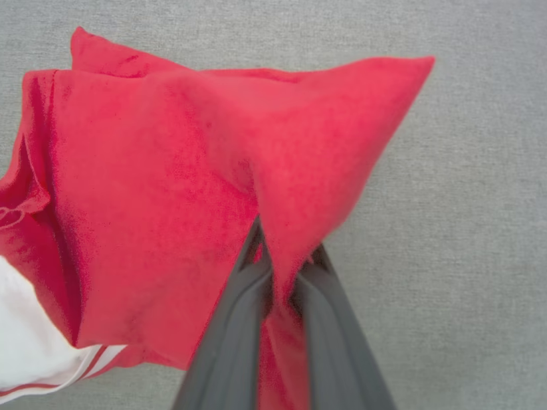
If you stretched a string from the garment seen at (133, 185) straight to pixel (498, 52), how long would it be? Use centimetres. Digits only.
28.0
which is nearer, pixel (381, 193) or pixel (79, 260)
pixel (79, 260)
what depth is pixel (41, 86) at
Use centimetres. Digits only.
19.3
Next: pixel (82, 40) or the garment seen at (133, 185), which is closer to the camera?
garment seen at (133, 185)
Estimate the camera's range to pixel (147, 264). Use centimetres. Digits only.
17.2
which is nearer, pixel (498, 52) or pixel (529, 315)
pixel (529, 315)
